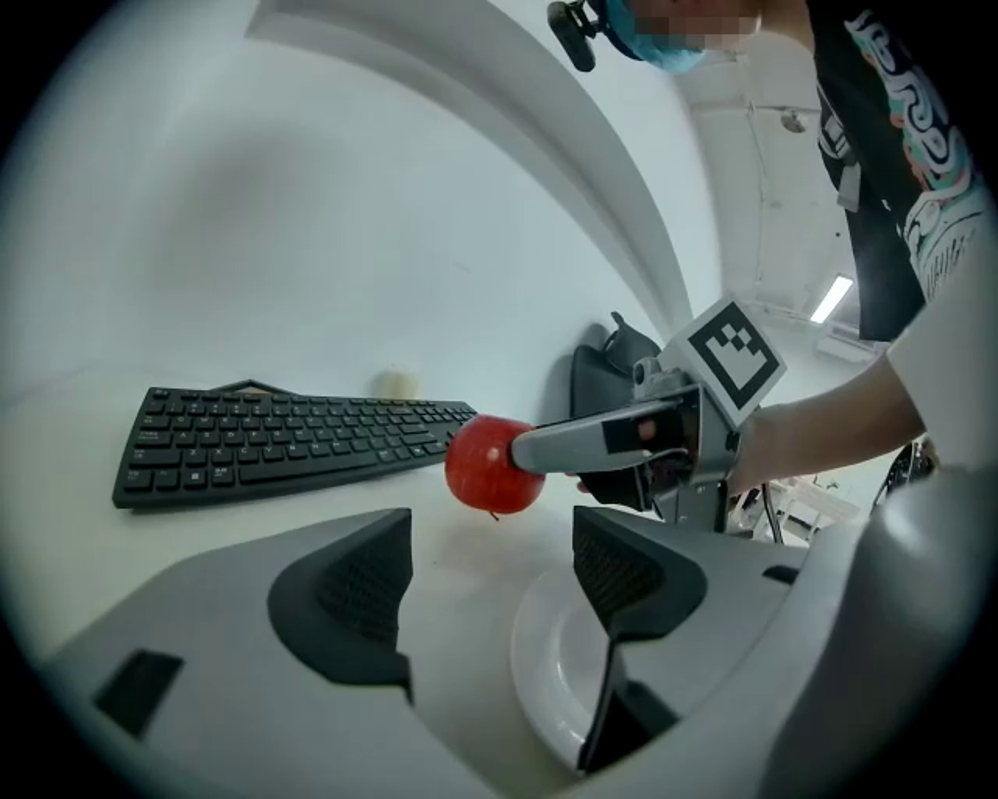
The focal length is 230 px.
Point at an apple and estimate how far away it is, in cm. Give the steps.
Location: (493, 464)
Edges: (480, 415), (502, 514)
Apparent size = √((502 - 480)² + (514 - 415)²) = 101 px
Physical size ≈ 7.0 cm
Depth = focal length · physical size / apparent size = 230 · 7.0 / 101 = 15.9 cm
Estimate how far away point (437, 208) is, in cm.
34.8
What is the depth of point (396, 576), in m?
0.069
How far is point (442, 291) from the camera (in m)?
0.408
